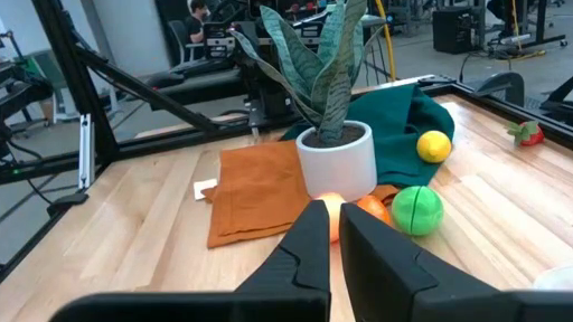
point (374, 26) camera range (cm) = 96.3
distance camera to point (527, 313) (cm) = 3.5
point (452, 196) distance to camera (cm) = 42.0
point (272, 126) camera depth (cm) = 74.5
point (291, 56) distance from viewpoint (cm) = 42.3
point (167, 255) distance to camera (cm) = 42.0
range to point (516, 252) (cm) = 32.2
